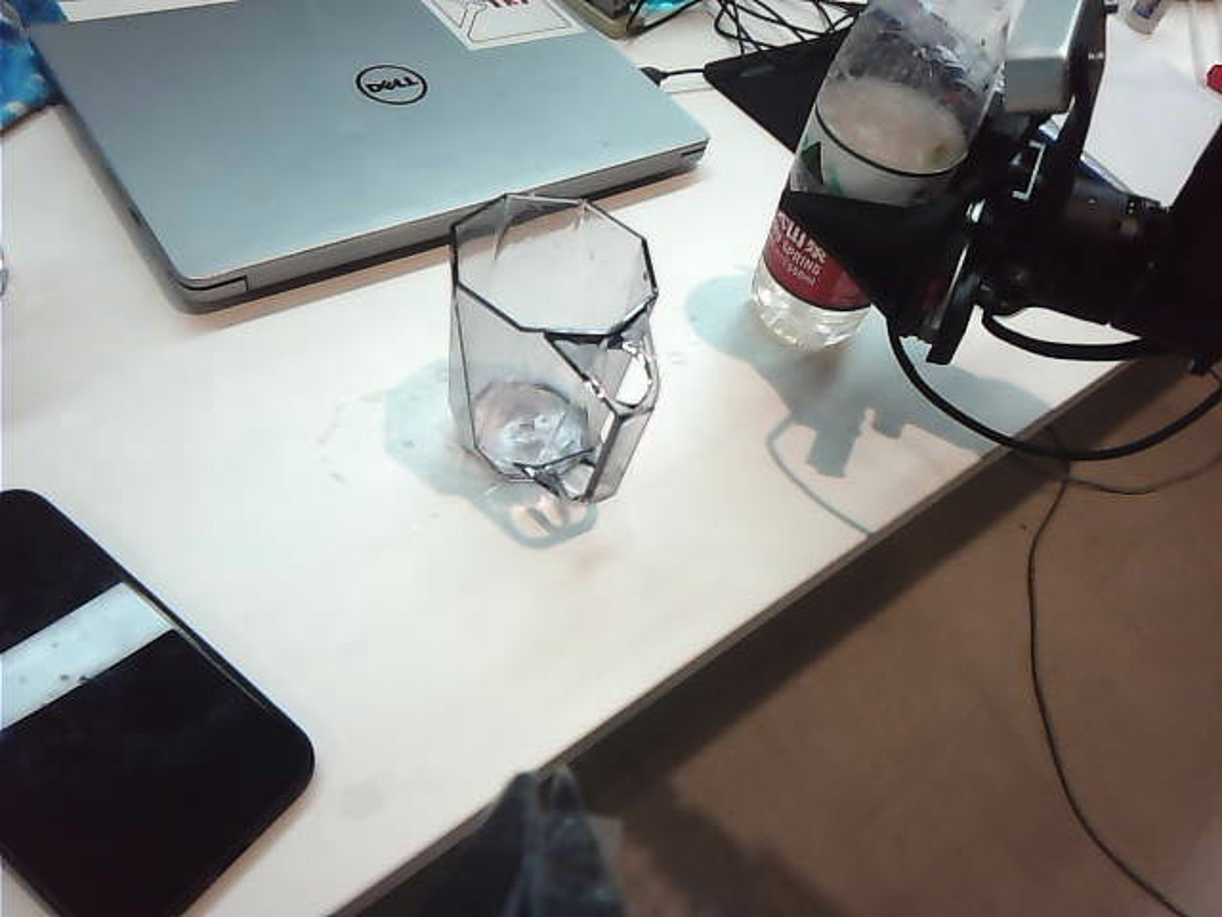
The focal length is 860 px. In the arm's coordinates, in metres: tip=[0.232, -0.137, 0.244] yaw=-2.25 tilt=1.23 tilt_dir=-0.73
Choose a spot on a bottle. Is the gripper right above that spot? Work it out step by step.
Bottle: pixel (884, 115)
Going straight down, the gripper lands: below the image
Gap right in the image ≈ 0.122 m
Gap up in the image ≈ 0.315 m
Image right, in the arm's axes = (cos(yaw), sin(yaw)) = (cos(-2.25), sin(-2.25)) = (-0.628, -0.778)
Image up, in the arm's axes = (-sin(yaw), cos(yaw)) = (0.778, -0.628)
Move = gap right × image right + gap up × image up = 0.122 × (-0.628, -0.778) + 0.315 × (0.778, -0.628) = (0.168, -0.293) m
New position = tip + move = (0.232, -0.137) + (0.168, -0.293) = (0.400, -0.430) m
Length of the move = √(0.168² + (-0.293)²) = 0.338 m
Lined up (within 0.02 m)? 0.338 ≥ 0.02, so no
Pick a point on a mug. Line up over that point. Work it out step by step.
Mug: pixel (548, 342)
Going straight down, the gripper lands: below the image
Gap right in the image ≈ -0.005 m
Gap up in the image ≈ 0.197 m
Image right, in the arm's axes = (cos(yaw), sin(yaw)) = (cos(-2.25), sin(-2.25)) = (-0.628, -0.778)
Image up, in the arm's axes = (-sin(yaw), cos(yaw)) = (0.778, -0.628)
Move = gap right × image right + gap up × image up = -0.005 × (-0.628, -0.778) + 0.197 × (0.778, -0.628) = (0.156, -0.120) m
New position = tip + move = (0.232, -0.137) + (0.156, -0.120) = (0.388, -0.257) m
Length of the move = √(0.156² + (-0.120)²) = 0.197 m
Already lined up (within 0.02 m)? 0.197 ≥ 0.02, so no
